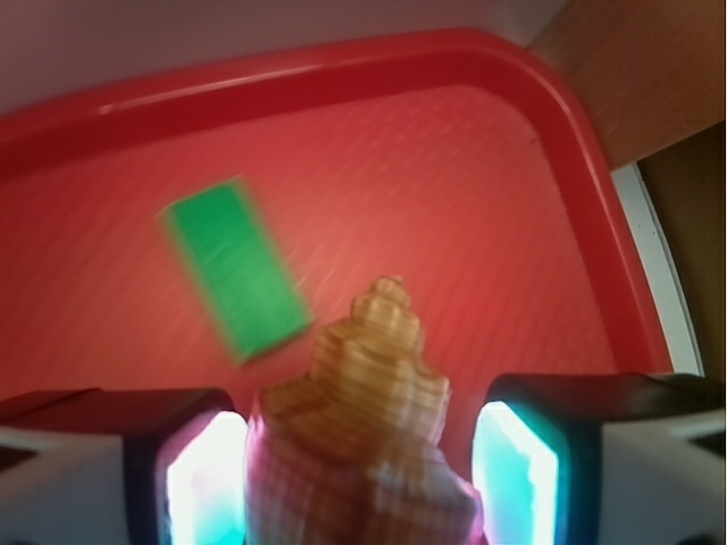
Can you tell me which is farther away, the spot at pixel (453, 61) or the spot at pixel (19, 82)? Return JSON. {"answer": "spot at pixel (453, 61)"}
Between the spot at pixel (384, 128) and the spot at pixel (459, 23), how far is it? Use metres. Return JSON. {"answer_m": 0.058}
Q: distance between the spot at pixel (600, 346) and the spot at pixel (453, 61)? Use metres. Return JSON. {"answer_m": 0.150}
Please report the distance between the lens and the spot at pixel (600, 346). Use metres. Return JSON. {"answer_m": 0.171}
The spot at pixel (384, 128) vs the spot at pixel (89, 41): is the first one farther from the camera? Return JSON. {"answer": true}
How far apart are the spot at pixel (55, 102) and the spot at pixel (19, 82) in real space, point to point? Use metres. Return JSON. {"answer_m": 0.015}
How far is the spot at pixel (459, 23) from where the picture was taken? Use metres. Return JSON. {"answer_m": 0.162}
Determine whether the spot at pixel (55, 102) is located at a distance greater than 0.3 m from the camera. Return JSON. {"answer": false}
